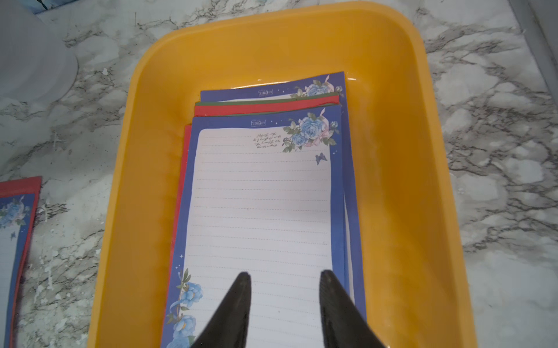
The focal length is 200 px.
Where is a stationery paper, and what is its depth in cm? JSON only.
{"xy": [262, 216], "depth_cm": 19.5}
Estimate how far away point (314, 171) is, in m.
0.194
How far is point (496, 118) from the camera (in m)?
0.191
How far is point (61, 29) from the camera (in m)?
0.312
